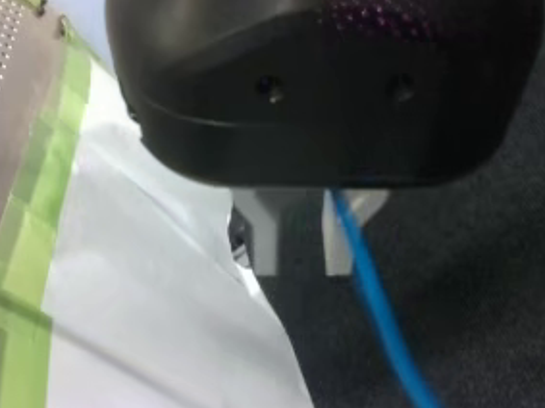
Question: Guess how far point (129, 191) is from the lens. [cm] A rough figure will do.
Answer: 57

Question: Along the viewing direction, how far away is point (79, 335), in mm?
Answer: 371

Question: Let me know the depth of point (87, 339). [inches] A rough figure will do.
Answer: 15

